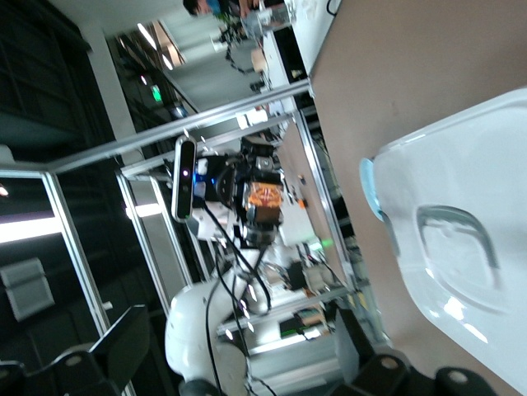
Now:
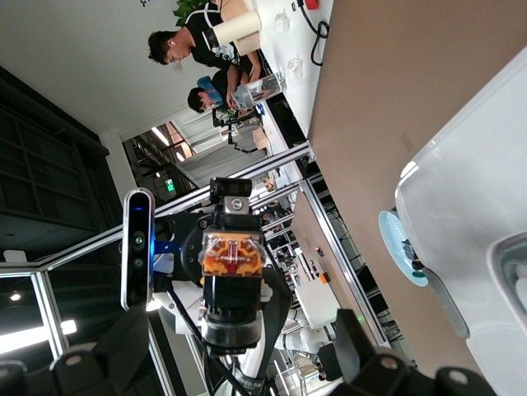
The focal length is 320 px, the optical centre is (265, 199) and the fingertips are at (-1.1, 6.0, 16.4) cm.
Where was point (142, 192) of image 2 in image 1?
[189, 140]
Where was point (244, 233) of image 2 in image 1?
[273, 184]
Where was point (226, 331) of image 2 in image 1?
[257, 235]
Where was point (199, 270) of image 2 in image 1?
[230, 195]
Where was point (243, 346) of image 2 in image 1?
[264, 244]
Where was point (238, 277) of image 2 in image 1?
[268, 208]
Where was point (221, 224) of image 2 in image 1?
[256, 176]
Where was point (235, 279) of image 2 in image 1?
[265, 208]
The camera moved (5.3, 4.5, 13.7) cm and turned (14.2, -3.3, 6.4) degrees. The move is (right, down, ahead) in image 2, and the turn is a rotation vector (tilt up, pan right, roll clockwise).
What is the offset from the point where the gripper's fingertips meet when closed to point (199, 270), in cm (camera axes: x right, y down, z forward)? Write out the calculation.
Same point in image 1: (230, 195)
Lens distortion: small
Corrected for the turn = (230, 195) rotated by (-14.2, 3.3, -6.4) degrees = (252, 278)
Shift in x = 252 - 199 = 53 px
Pixels from centre = 252 - 265 = -13 px
Depth = (focal length * move right - pixels from centre * move ahead) / shift = (320 * 5.3 - (-13) * 13.7) / 53 = (1696 - (-178.1)) / 53 = 1874.1 / 53 = 35.4 cm
Right of the camera = (x - centre x) * depth / focal length = (199 - 265) * 35.4 / 320 = -7.3 cm
Down from the camera = (y - centre y) * depth / focal length = (270 - 199) * 35.4 / 320 = 7.9 cm
From the fingertips = (right, down, depth) - fingertips = (-7.3, 7.9, 35.4) - (-1.1, 6.0, 16.4) = (-6.2, 1.9, 19.0) cm
Between the fingers? no
